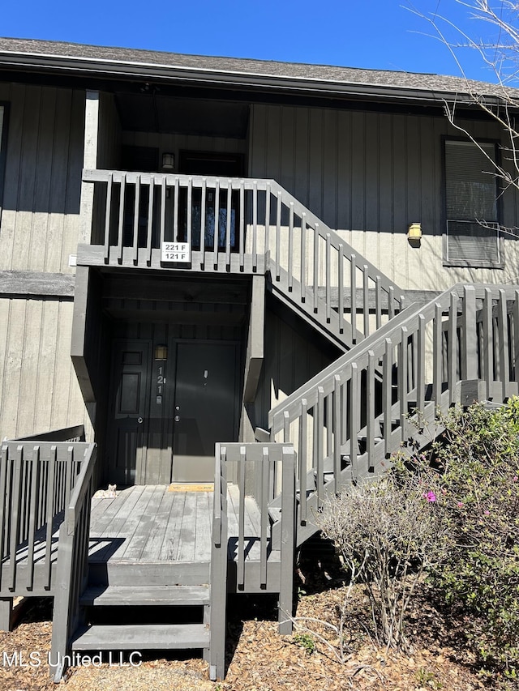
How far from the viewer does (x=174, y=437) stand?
6.69m

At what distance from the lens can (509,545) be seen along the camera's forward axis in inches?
126

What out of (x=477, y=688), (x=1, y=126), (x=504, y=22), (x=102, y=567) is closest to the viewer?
(x=477, y=688)

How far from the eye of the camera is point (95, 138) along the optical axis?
5.32 meters

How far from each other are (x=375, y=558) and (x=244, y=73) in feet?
17.1

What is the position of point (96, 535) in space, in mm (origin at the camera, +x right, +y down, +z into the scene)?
(-1442, 1690, 4184)

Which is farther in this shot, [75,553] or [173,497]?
[173,497]

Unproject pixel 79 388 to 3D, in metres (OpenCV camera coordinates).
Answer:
(-2.27, 0.54, 5.94)

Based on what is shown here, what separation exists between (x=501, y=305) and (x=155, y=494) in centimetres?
446

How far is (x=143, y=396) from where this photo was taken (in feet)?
22.0

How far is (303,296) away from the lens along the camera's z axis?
5191 mm

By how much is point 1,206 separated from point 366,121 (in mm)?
5040

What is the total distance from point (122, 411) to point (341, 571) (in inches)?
142

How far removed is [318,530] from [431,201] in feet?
16.0

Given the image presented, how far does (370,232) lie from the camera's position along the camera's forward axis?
6484 millimetres

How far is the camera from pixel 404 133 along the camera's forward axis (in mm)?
6652

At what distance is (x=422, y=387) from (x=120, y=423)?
4.27m

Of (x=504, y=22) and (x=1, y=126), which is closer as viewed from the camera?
(x=504, y=22)

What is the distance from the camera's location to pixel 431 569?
128 inches

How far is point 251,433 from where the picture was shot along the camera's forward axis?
5.77m

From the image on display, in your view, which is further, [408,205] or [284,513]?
[408,205]

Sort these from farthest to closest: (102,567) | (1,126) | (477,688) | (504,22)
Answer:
1. (1,126)
2. (504,22)
3. (102,567)
4. (477,688)

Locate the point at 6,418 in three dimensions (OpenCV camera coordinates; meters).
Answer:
(-3.13, 0.90, 5.84)
